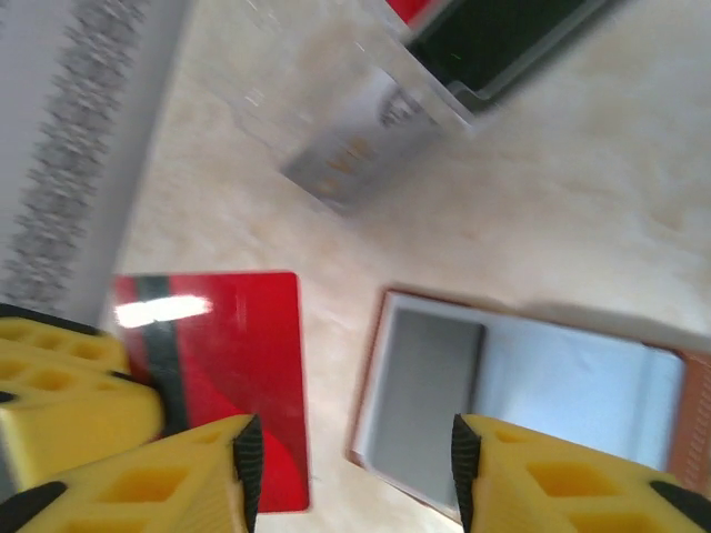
How far away from the viewer does the surface at 638,250 sit, in inches? No need to be exact.
Approximately 7 inches
the depth at the surface at 19,364, in inches? No need to be exact.
Approximately 5 inches
the surface at 552,148 vs the surface at 671,200, which is further away
The surface at 552,148
Which has more distance from the camera: the surface at 584,389 or the surface at 31,439?
The surface at 584,389
Less than 3 inches from the camera: is that where the surface at 677,366 is? True or false?
False
Next, the distance between the surface at 677,366 and the surface at 552,148. (in inches) No need to be exact.
Approximately 4 inches
Between the surface at 638,250 and the surface at 31,439, how far is it, in inches? No need to be exact.
Approximately 8 inches
